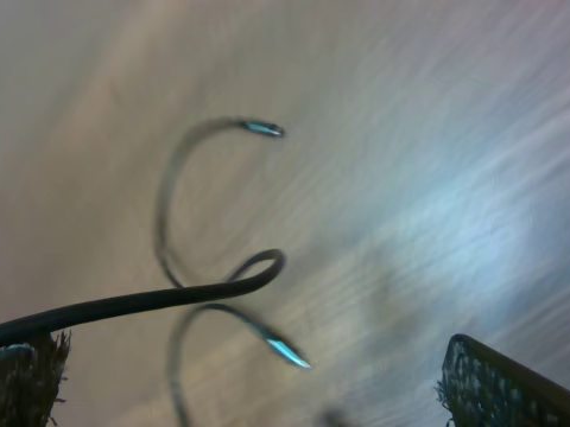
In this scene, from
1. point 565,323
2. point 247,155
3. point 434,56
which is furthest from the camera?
point 247,155

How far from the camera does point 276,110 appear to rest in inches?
13.06

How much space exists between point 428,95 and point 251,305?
0.21 metres

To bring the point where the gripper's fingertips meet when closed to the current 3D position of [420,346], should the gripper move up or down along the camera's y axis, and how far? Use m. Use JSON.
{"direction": "down", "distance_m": 0.051}

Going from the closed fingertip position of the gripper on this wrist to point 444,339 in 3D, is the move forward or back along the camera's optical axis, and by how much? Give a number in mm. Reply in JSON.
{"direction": "forward", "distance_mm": 150}

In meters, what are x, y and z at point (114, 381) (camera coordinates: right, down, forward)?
(-0.175, 0.172, 0.383)

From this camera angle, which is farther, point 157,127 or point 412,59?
point 157,127

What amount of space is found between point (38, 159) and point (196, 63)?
285 millimetres

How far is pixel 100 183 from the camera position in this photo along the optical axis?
1.450 feet

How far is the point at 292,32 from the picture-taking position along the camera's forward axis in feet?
1.10

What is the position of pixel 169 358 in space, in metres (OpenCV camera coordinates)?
(-0.108, 0.135, 0.351)

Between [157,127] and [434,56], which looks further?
[157,127]

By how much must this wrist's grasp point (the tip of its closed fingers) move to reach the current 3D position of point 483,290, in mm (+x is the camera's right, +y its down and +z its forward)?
(125, 12, 144)

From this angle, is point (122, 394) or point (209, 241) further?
point (122, 394)

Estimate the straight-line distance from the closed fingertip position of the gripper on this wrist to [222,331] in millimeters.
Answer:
245

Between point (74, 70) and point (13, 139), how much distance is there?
4.86 inches

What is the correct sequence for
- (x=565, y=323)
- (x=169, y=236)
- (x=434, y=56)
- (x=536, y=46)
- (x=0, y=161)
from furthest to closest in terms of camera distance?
(x=0, y=161) > (x=169, y=236) > (x=434, y=56) > (x=536, y=46) > (x=565, y=323)

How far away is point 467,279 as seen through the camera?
0.800 feet

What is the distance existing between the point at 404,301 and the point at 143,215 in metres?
0.27

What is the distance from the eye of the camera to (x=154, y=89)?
1.365 ft

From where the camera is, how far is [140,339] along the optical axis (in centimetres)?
37.3

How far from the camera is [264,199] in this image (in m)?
0.33

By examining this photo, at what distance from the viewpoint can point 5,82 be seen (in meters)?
0.41

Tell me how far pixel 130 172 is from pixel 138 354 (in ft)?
0.63

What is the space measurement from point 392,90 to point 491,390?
0.24 meters

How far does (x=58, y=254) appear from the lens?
463 millimetres

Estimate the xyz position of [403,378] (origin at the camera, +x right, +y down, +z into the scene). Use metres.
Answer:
(0.076, 0.106, 0.253)
